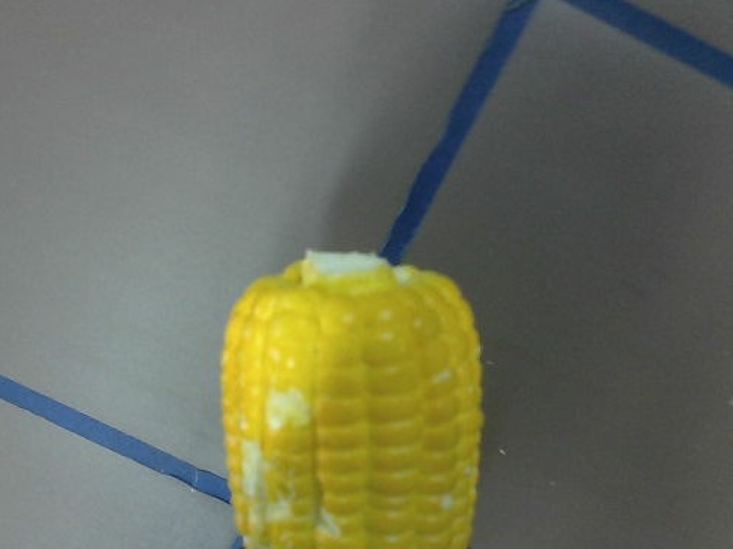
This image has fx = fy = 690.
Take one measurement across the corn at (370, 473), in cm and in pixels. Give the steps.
True size ≈ 4.7 cm
Opposite edges: (229, 473), (476, 473)
Size in pixels = 476 − 229 = 247 px
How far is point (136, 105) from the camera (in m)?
0.277
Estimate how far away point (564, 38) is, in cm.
26.5
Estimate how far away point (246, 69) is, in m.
0.273
